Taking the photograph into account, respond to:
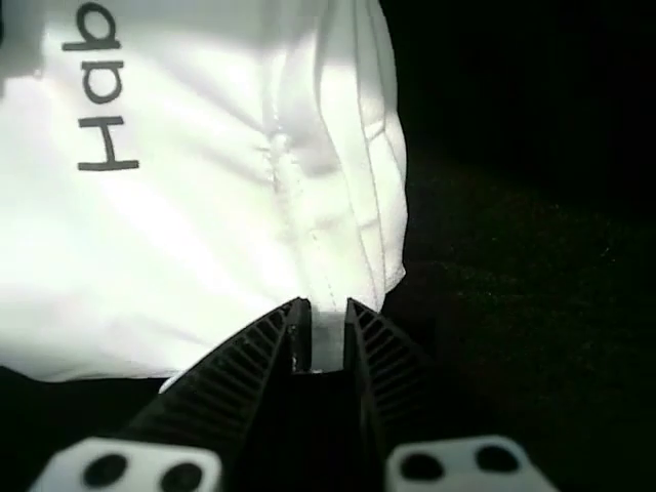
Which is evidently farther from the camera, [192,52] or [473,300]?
[473,300]

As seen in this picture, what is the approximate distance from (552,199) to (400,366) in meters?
0.089

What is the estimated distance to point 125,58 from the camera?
13.6 centimetres

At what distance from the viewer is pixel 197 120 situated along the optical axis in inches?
5.48

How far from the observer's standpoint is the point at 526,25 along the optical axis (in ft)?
0.473

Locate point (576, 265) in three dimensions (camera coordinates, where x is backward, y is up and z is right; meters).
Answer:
(-0.160, -0.009, 0.086)

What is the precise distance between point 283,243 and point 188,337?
45 millimetres

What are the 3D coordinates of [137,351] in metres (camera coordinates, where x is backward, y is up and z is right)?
(-0.154, -0.037, -0.061)

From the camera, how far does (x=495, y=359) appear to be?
0.170 meters

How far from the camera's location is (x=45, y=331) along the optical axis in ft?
0.499

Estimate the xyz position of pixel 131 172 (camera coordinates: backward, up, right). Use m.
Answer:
(-0.145, 0.021, -0.059)

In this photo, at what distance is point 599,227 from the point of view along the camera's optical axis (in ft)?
0.513

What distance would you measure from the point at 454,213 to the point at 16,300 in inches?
5.76

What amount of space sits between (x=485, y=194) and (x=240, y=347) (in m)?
0.096

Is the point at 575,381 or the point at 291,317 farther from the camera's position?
the point at 575,381

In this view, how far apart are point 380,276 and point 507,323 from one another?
5.6 cm

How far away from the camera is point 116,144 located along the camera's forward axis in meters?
0.143

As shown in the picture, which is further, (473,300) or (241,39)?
(473,300)

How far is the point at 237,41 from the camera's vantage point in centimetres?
13.2

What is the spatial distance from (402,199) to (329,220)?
2.4cm

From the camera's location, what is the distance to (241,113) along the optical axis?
137mm
